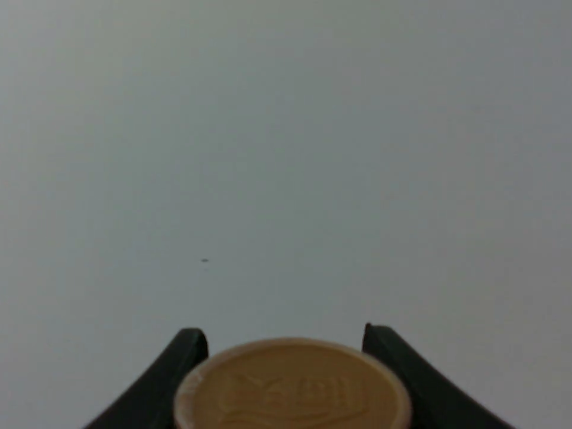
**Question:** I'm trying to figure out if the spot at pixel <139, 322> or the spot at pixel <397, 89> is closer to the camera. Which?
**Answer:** Between the spot at pixel <397, 89> and the spot at pixel <139, 322>, the nearer to the camera turns out to be the spot at pixel <397, 89>.

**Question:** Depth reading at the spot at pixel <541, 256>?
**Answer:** From the viewpoint of this photo, the spot at pixel <541, 256> is 15.5 in away.

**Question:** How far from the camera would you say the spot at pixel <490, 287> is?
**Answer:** From the viewpoint of this photo, the spot at pixel <490, 287> is 15.9 in away.

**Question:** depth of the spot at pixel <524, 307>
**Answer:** From the viewpoint of this photo, the spot at pixel <524, 307> is 15.7 in away.

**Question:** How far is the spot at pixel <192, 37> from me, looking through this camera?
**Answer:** The spot at pixel <192, 37> sits 17.0 in from the camera.

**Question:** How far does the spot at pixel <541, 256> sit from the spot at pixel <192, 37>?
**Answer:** Going straight from the spot at pixel <192, 37> to the spot at pixel <541, 256> covers 12.3 in.

